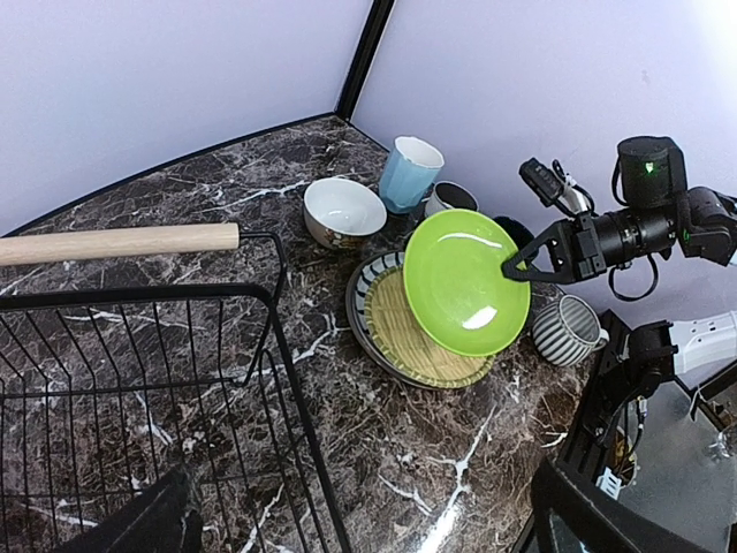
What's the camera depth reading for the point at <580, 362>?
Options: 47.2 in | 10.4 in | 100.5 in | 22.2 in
22.2 in
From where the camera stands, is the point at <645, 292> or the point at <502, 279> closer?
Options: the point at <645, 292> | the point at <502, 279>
the point at <502, 279>
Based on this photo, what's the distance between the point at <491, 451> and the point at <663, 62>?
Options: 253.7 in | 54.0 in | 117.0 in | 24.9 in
24.9 in
